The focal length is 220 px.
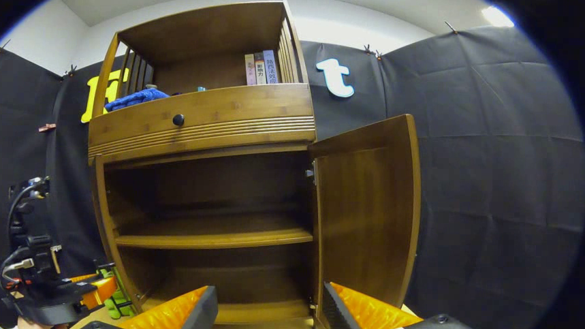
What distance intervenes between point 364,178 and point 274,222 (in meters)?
0.398

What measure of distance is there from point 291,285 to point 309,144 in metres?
0.558

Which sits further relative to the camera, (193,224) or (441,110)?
(441,110)

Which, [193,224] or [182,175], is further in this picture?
[182,175]

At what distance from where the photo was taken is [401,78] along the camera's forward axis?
107.2cm

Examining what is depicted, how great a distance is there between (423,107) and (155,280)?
58.37 inches

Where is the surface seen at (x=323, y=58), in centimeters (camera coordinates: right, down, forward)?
(19.4, -70.1, 111.9)

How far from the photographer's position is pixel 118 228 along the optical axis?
0.447 meters

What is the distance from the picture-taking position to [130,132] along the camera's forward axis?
0.388 m

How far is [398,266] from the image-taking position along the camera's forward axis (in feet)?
0.649

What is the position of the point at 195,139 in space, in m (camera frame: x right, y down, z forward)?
(-0.197, -0.063, 0.412)

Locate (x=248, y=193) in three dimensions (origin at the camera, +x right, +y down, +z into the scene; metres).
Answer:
(-0.168, 0.127, 0.818)

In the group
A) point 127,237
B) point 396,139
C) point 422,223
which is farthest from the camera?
point 422,223

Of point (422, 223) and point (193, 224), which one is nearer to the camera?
point (193, 224)

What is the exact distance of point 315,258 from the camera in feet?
1.468

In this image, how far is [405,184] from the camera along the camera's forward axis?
19.8 cm

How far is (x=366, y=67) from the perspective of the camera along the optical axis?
117.4cm

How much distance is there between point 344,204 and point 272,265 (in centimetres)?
63.4

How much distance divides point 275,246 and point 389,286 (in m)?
0.662

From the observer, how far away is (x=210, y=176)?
2.612 feet

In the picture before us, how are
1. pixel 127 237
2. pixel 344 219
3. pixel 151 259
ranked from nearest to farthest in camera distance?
pixel 344 219
pixel 127 237
pixel 151 259

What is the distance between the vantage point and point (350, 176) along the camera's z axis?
1.023ft

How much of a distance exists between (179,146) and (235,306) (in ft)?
1.801
